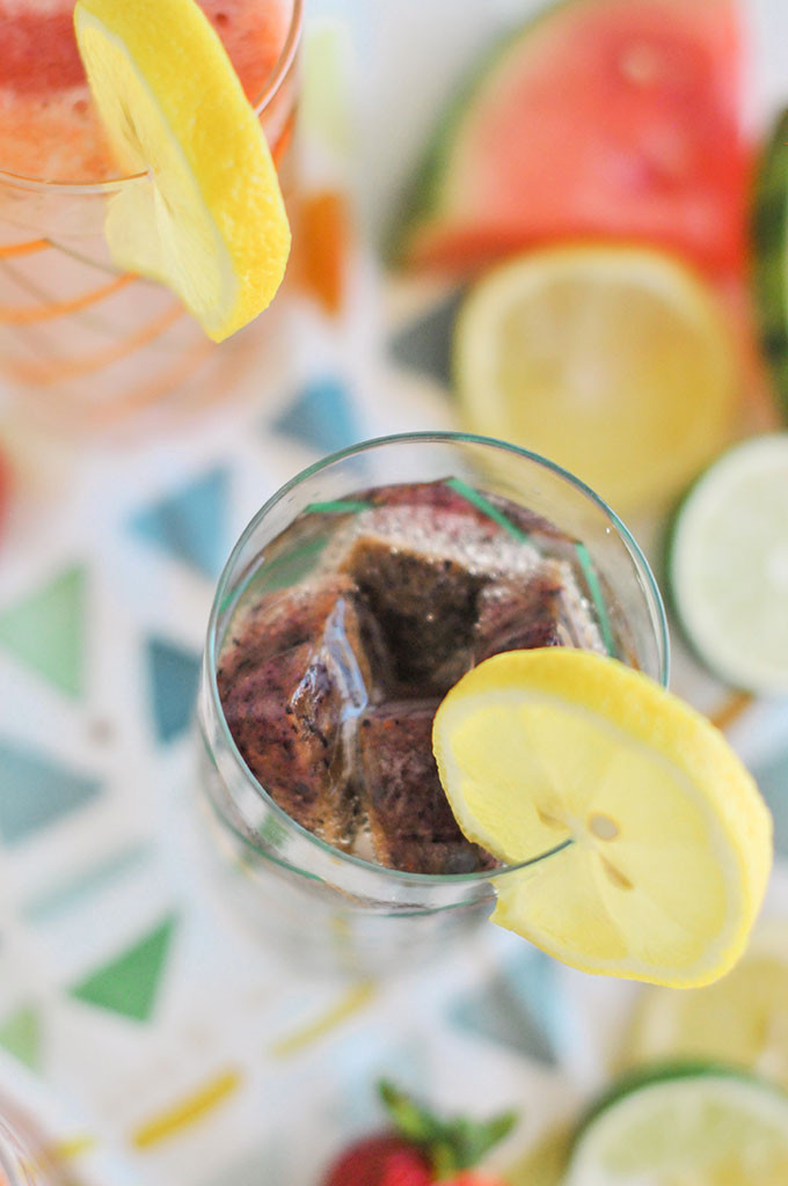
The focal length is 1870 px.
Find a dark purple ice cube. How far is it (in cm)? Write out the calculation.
Pixel: (303, 697)
Edges: (303, 588), (303, 826)
Size in the image = 826 - 588 = 238 px
Physical size ≈ 3.8 cm
Depth = focal length × physical size / size in the image = 1870 × 3.8 / 238 = 29.9 cm
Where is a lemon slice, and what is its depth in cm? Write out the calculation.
Pixel: (611, 809)
Edges: (474, 670), (737, 956)
Size in the image = √((737 - 474)² + (956 - 670)²) = 389 px
Physical size ≈ 5.7 cm
Depth = focal length × physical size / size in the image = 1870 × 5.7 / 389 = 27.4 cm
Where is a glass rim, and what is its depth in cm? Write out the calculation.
Pixel: (224, 598)
Edges: (281, 861), (533, 452)
Size in the image = √((533 - 281)² + (861 - 452)²) = 480 px
Physical size ≈ 7.8 cm
Depth = focal length × physical size / size in the image = 1870 × 7.8 / 480 = 30.4 cm
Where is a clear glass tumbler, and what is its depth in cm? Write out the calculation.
Pixel: (298, 859)
Edges: (279, 945), (516, 452)
Size in the image = √((516 - 279)² + (945 - 452)²) = 547 px
Physical size ≈ 9.2 cm
Depth = focal length × physical size / size in the image = 1870 × 9.2 / 547 = 31.5 cm
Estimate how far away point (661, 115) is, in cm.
40.6
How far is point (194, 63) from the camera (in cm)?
26.8
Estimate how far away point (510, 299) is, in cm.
40.1
